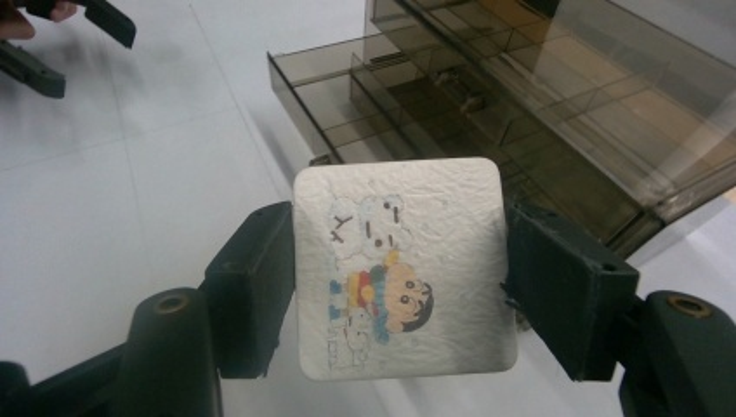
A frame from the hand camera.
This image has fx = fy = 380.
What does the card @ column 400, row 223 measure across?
about 1.9in
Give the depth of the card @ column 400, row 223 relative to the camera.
about 3.4in
